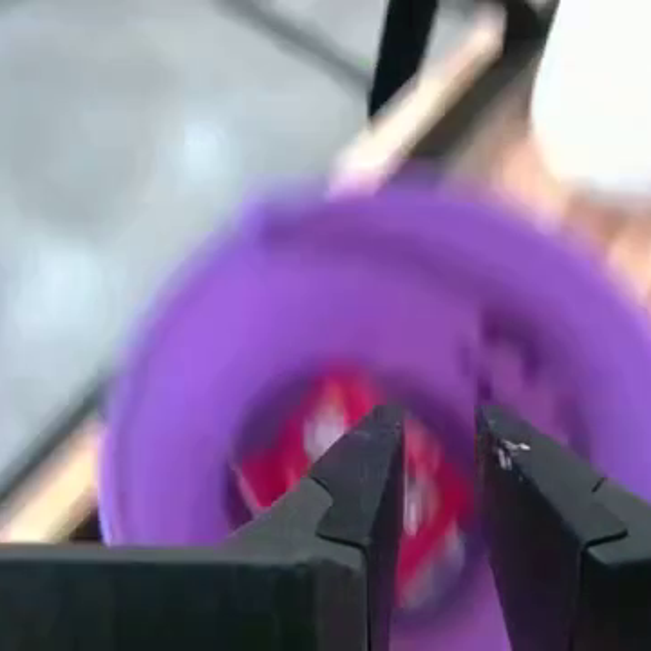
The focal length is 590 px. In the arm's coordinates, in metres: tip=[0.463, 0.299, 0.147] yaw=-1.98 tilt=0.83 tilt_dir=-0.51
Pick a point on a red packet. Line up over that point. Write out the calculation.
Red packet: pixel (436, 489)
Going straight down, the gripper lands at: (375, 541)
Offset right in the picture ≈ 0.023 m
Offset up in the picture ≈ 0.018 m
Picture right, in the arm's axes = (cos(yaw), sin(yaw)) = (cos(-1.98), sin(-1.98)) = (-0.398, -0.917)
Picture up, in the arm's axes = (-sin(yaw), cos(yaw)) = (0.917, -0.398)
Move = offset right × picture right + offset up × picture up = 0.023 × (-0.398, -0.917) + 0.018 × (0.917, -0.398) = (0.007, -0.028) m
Goal = tip + move = (0.463, 0.299) + (0.007, -0.028) = (0.470, 0.271) m
Length of the move = √(0.007² + (-0.028)²) = 0.029 m
Lined up before moving (within 0.02 m)? 0.029 ≥ 0.02, so no
